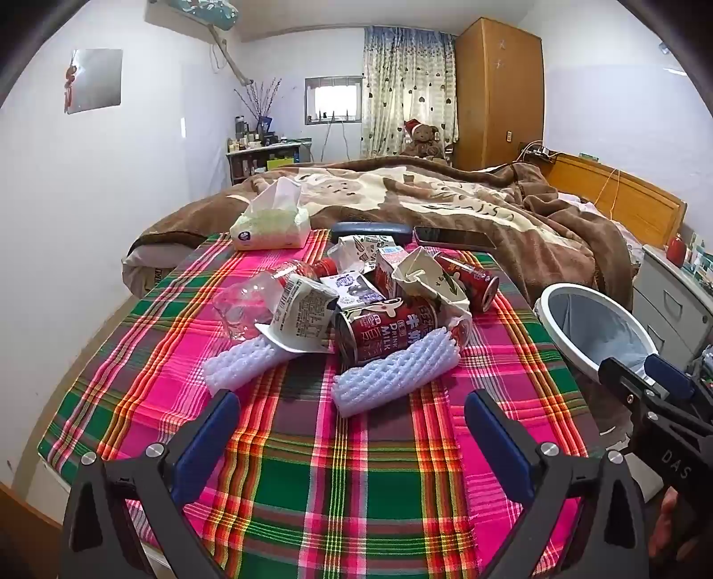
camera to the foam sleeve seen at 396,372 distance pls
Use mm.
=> 204
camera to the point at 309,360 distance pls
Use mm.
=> 253
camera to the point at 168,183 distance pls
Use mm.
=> 1308
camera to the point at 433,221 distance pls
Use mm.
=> 660
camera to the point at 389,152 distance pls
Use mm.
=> 2286
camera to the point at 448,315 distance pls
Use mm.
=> 251
